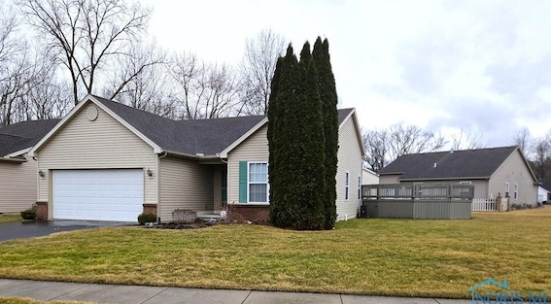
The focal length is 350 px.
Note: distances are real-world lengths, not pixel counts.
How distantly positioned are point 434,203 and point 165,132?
14.1 metres

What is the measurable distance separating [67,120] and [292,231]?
11.1 metres

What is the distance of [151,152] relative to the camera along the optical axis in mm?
14397

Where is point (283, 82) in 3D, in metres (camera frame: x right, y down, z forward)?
(0.28, -2.61, 13.11)

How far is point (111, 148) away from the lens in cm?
1485

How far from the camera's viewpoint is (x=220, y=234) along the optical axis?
10.2 m

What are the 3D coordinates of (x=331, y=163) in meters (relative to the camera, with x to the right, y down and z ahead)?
(2.10, 0.44, 13.22)

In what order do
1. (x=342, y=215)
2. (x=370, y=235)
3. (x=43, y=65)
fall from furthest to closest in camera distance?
(x=43, y=65) > (x=342, y=215) > (x=370, y=235)

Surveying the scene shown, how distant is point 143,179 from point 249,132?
191 inches

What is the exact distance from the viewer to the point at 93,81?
2944 centimetres

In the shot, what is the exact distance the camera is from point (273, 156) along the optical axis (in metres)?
13.2

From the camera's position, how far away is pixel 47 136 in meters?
15.4

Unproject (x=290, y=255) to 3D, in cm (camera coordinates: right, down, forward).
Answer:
(30, 218, 737)

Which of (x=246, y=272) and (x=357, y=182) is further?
(x=357, y=182)

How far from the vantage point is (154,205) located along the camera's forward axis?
1418cm

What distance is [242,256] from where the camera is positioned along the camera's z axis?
7.21 metres

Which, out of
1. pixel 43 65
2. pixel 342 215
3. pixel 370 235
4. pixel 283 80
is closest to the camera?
pixel 370 235

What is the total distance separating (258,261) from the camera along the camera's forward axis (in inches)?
269

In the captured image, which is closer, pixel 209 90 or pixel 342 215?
pixel 342 215

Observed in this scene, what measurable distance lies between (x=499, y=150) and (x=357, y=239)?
26717mm

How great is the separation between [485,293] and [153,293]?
4757 mm

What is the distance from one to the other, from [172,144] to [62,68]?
800 inches

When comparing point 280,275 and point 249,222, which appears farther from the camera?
point 249,222
